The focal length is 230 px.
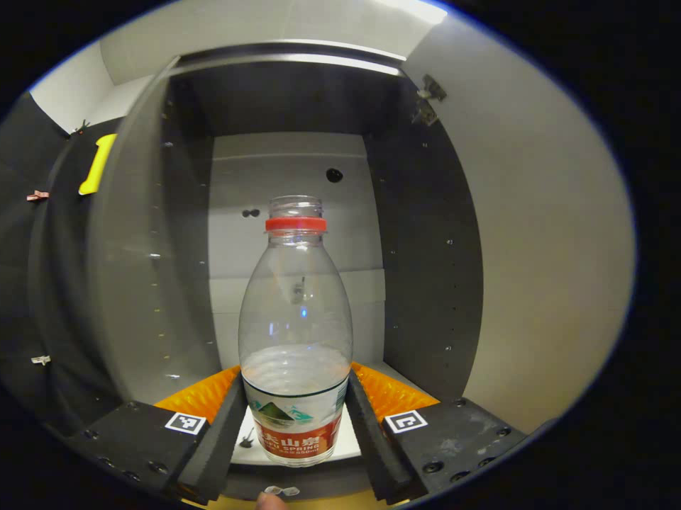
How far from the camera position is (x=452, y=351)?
0.252m

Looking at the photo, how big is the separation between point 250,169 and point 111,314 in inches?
16.65

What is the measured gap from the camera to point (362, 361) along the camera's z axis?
45.5cm

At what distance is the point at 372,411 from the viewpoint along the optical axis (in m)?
0.081

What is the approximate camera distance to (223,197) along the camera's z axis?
1.319 ft

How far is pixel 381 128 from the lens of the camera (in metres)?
0.398

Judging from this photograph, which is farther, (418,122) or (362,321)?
(362,321)

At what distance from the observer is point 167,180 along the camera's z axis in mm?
205

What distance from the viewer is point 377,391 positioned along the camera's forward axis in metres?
0.100

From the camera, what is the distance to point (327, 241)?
452mm

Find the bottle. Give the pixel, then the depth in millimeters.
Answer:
(296, 333), 93 millimeters

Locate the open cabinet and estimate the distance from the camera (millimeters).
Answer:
(423, 248), 336 millimeters

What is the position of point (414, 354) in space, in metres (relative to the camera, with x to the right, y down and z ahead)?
(0.137, 0.192, 0.347)

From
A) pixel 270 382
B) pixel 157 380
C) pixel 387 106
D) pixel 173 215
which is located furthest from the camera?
pixel 387 106

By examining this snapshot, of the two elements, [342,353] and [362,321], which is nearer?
[342,353]

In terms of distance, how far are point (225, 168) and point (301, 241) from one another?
0.432 m

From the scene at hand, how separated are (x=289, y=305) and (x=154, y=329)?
182 mm

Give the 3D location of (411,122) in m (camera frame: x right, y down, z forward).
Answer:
(0.126, -0.236, 0.295)

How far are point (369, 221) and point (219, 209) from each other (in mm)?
317
